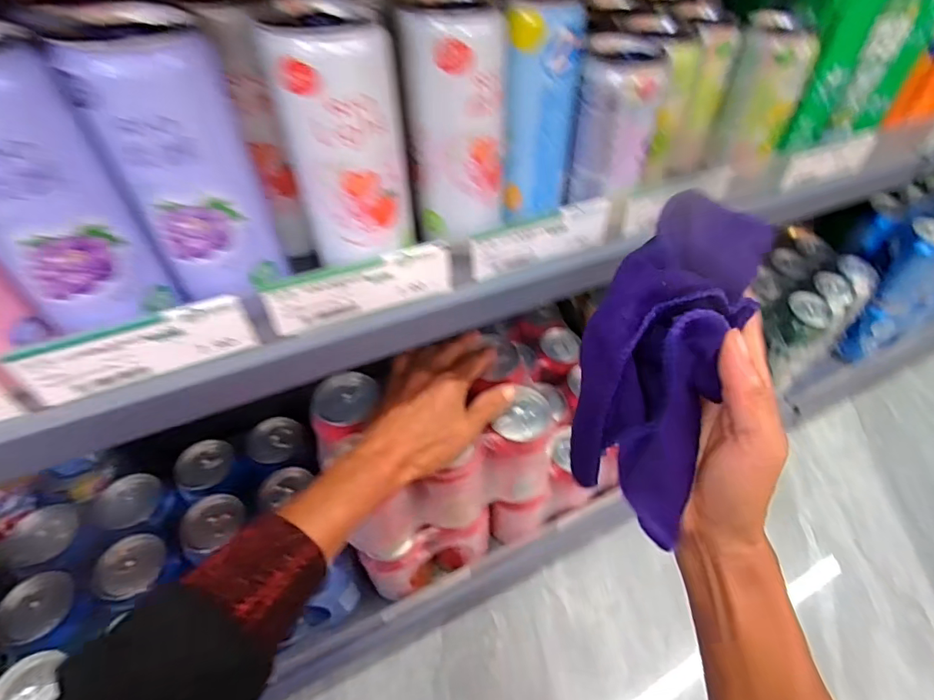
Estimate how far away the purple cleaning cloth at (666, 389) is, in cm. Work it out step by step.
Opposite edges: (757, 217), (647, 536)
True size: about 19.7 cm
Apparent size = sqrt((757 - 647)^2 + (536 - 217)^2) = 337 px
Focal length: about 510 px
Depth = focal length * true size / apparent size = 510 * 19.7 / 337 = 29.8 cm
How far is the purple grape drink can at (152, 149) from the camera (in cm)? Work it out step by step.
Opposite edges: (104, 4), (253, 290)
True size: about 15.6 cm
Apparent size = sqrt((253 - 104)^2 + (290 - 4)^2) = 322 px
Depth = focal length * true size / apparent size = 510 * 15.6 / 322 = 24.7 cm
